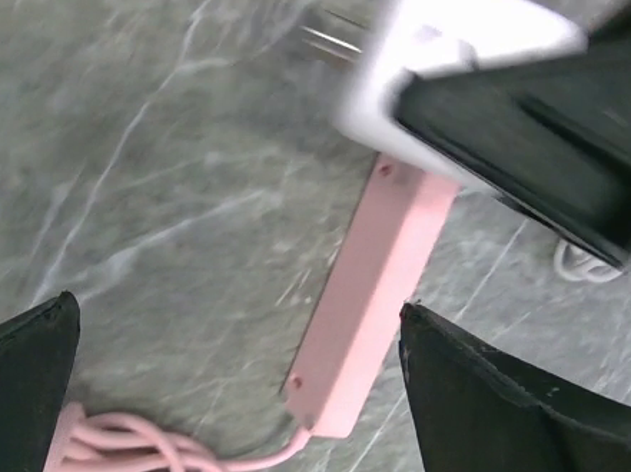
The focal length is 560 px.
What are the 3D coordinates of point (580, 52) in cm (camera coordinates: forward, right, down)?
(15.9, 7.1, -5.0)

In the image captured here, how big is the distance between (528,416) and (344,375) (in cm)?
23.9

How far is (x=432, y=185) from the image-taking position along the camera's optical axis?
30.1 cm

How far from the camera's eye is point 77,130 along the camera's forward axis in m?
0.23

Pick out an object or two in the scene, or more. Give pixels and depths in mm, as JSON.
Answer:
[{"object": "plug", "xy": [448, 43], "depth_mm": 168}, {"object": "pink power strip", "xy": [377, 278], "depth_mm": 308}]

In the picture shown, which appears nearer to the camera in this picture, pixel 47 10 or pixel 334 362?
pixel 47 10

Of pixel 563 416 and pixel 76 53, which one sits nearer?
pixel 563 416

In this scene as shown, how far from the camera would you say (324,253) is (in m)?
0.33

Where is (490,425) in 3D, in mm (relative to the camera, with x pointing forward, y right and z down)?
(94, 28, 31)

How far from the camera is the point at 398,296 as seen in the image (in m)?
0.32

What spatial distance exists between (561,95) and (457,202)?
0.23 metres

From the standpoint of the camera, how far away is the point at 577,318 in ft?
1.81

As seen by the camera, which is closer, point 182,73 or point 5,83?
point 5,83

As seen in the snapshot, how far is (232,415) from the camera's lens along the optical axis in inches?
13.03

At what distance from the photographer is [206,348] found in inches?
11.96

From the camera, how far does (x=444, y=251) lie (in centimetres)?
39.9

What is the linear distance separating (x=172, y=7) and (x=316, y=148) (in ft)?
0.35

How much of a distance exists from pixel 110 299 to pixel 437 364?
7.31 inches
